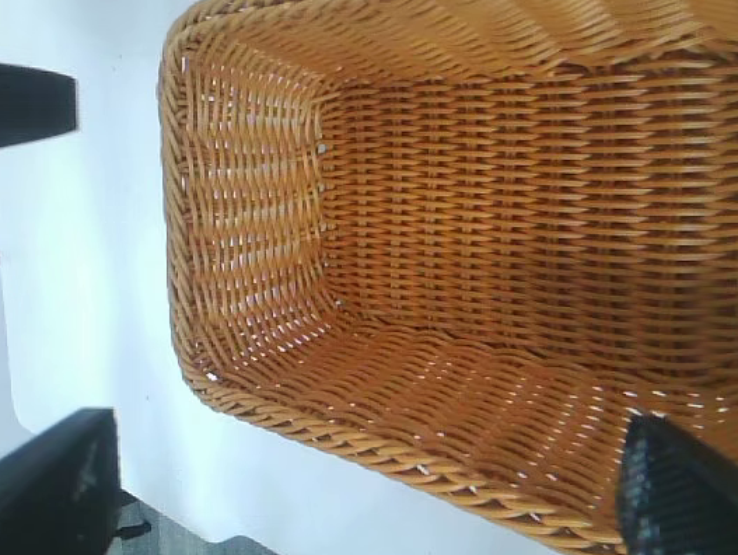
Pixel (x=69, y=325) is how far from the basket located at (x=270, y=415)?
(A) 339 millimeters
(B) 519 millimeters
A
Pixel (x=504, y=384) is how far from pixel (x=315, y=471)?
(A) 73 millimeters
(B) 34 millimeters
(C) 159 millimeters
C
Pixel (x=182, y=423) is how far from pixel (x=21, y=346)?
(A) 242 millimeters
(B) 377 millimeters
A
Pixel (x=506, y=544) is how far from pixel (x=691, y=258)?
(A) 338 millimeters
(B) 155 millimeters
B
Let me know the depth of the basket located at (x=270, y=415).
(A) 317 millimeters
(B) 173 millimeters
A
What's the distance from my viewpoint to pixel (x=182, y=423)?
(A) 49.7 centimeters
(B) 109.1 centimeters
A
